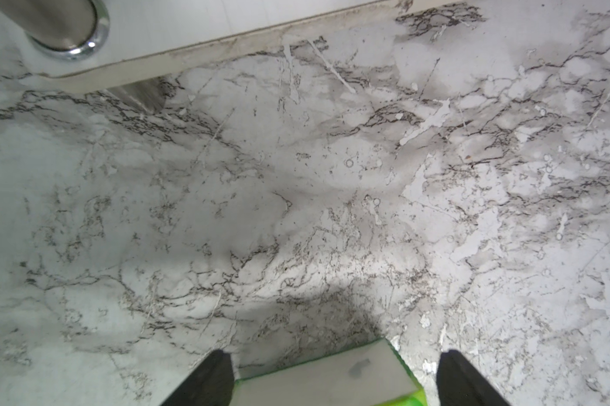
If the end effector travels 0.02 m straight along where it's pointed, does it stop short of the chrome shelf leg at 38,0? (yes/no) -> Yes.
In the gripper's own frame, what is the left/right and up/down move toward the chrome shelf leg at 38,0? -> 0.095 m to the left / 0.099 m up.
